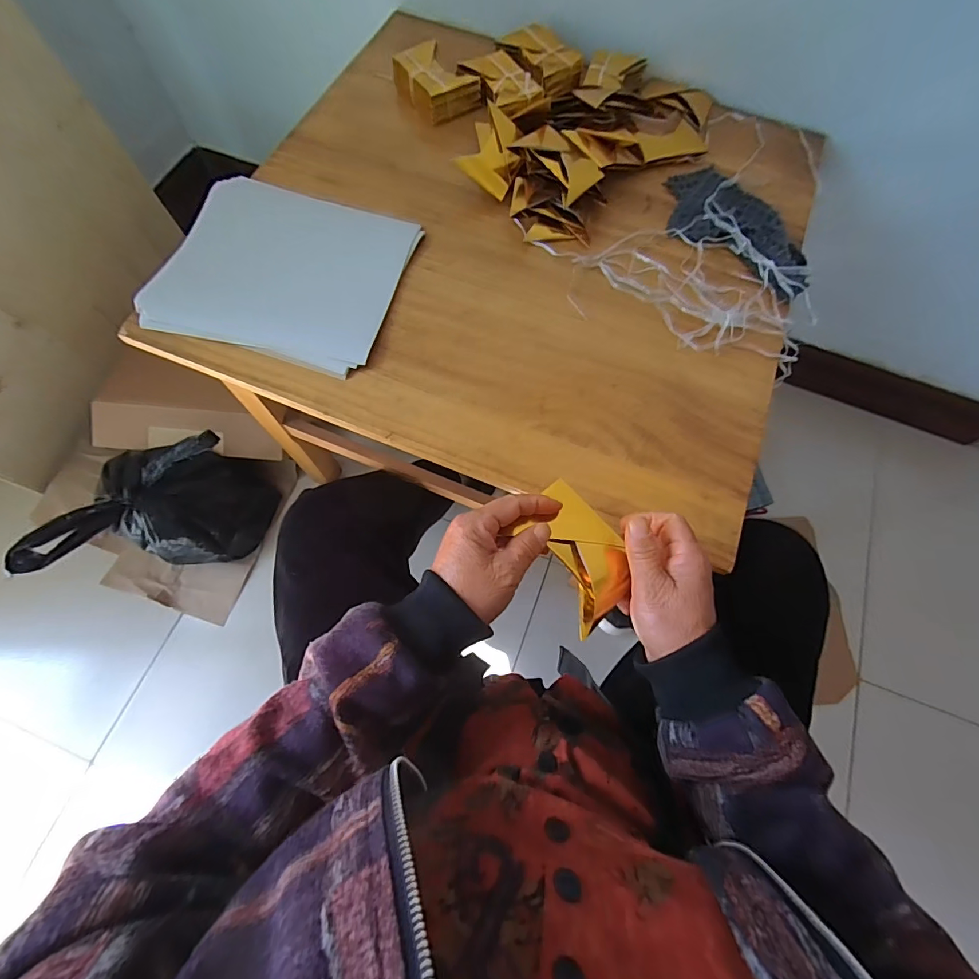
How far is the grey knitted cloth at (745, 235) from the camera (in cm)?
54.9
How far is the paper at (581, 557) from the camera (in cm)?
34.9
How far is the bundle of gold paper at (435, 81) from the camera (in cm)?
61.6
